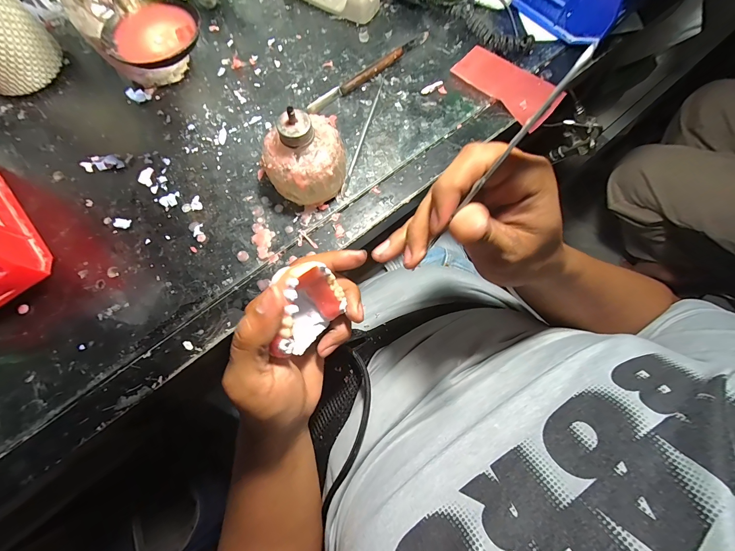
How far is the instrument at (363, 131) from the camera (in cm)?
33.4
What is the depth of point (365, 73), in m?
0.348
